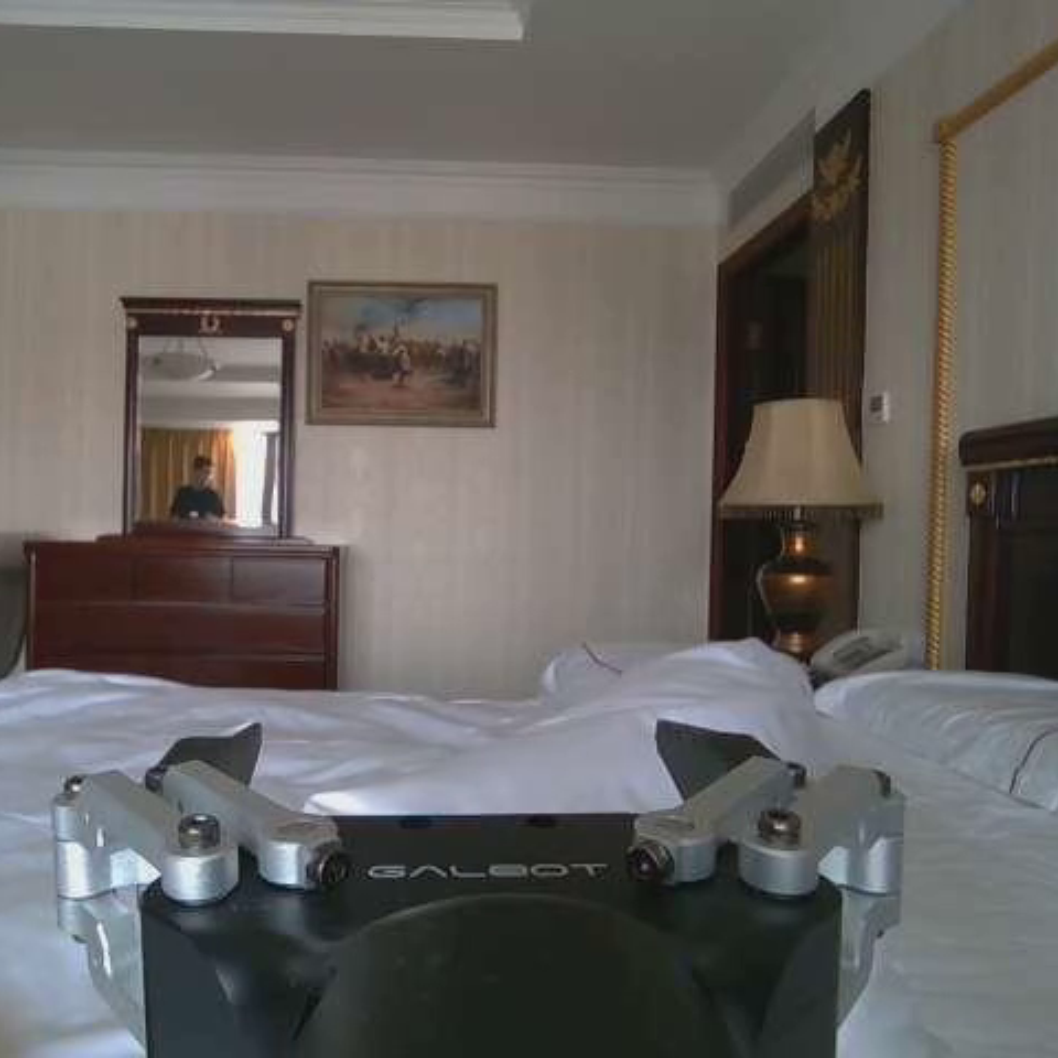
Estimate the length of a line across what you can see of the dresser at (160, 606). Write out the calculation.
Physical size: about 113.0 cm
Edges: (29, 600), (335, 615)
Apparent size = sqrt((335 - 29)^2 + (615 - 600)^2) = 306 px
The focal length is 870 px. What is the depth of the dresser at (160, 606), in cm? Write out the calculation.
Distance = focal length * physical size / apparent size = 870 * 113.0 / 306 = 321.3 cm
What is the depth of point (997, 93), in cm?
197.6
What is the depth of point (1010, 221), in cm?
193.7
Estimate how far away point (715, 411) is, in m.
3.699
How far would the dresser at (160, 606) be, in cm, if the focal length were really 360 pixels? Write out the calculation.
Distance = focal length * physical size / apparent size = 360 * 113.0 / 306 = 132.9 cm
